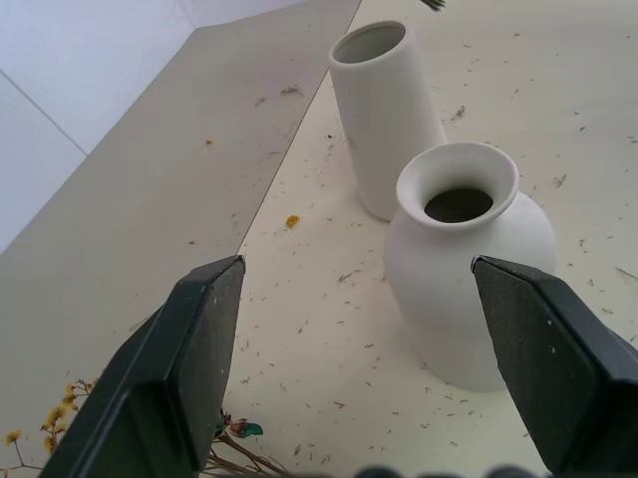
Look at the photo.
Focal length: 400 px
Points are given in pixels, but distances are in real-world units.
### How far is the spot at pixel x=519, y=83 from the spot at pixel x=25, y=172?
I'd say 632mm.

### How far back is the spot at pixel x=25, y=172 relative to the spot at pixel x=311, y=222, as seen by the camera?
Roughly 184mm.

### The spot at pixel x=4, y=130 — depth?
521mm from the camera.

